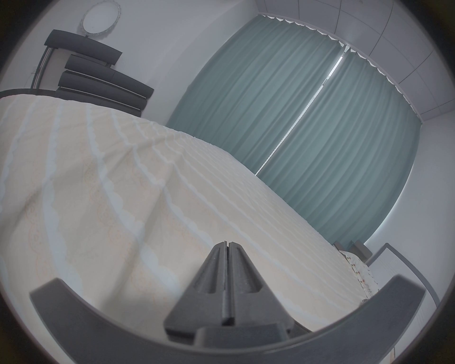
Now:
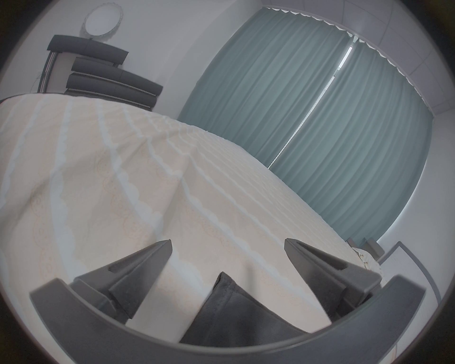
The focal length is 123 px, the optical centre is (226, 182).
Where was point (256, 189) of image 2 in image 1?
[240, 196]
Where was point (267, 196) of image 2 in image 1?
[251, 203]
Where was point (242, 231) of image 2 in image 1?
[221, 239]
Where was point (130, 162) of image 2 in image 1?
[116, 171]
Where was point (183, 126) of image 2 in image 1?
[170, 132]
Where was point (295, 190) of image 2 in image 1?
[282, 195]
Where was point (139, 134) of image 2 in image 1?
[125, 141]
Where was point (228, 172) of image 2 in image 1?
[212, 179]
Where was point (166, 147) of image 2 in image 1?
[152, 156]
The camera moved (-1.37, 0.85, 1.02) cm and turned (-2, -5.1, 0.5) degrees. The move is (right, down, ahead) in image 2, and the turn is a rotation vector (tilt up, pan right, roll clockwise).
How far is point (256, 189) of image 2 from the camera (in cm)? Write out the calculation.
Same point in image 1: (240, 196)
Lens distortion: small
With the camera's turn undone = (240, 196) rotated by (2, 5.1, -0.5) degrees = (251, 192)
Shift in x = 251 - 256 = -5 px, too small to triangulate
Depth by eye ≈ 35.6 cm
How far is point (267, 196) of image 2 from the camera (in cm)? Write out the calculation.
Same point in image 1: (251, 203)
Lens distortion: small
With the camera's turn undone = (251, 203) rotated by (2, 5.1, -0.5) degrees = (263, 199)
Shift in x = 263 - 267 = -4 px, too small to triangulate
Depth by eye ≈ 37.4 cm
